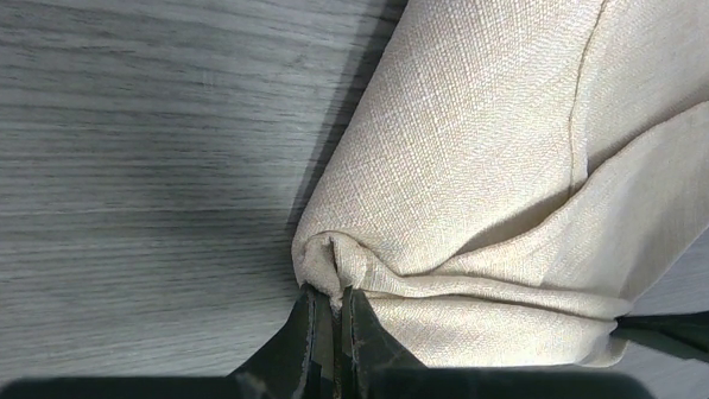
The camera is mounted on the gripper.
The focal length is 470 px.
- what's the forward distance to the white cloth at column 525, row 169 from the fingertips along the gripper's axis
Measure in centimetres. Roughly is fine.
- It's 4 centimetres.
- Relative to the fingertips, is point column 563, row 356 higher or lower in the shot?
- In the shot, point column 563, row 356 appears lower than the fingertips.
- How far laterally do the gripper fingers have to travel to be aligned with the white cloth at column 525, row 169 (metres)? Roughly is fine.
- It's 0.07 metres right.
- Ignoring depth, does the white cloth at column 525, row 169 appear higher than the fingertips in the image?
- Yes.
